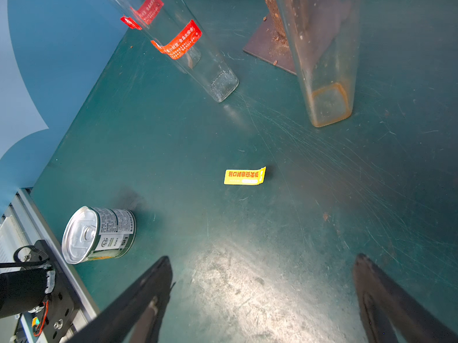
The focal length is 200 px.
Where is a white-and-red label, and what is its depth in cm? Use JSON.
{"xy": [175, 49], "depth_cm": 25.5}
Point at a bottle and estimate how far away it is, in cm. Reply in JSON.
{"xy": [160, 15], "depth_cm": 22.4}
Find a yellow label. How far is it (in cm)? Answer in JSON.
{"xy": [237, 177], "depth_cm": 29.5}
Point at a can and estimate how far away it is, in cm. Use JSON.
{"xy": [99, 232], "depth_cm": 29.3}
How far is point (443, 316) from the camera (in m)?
0.178
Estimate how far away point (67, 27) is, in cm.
49.8
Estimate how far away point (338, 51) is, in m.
0.164
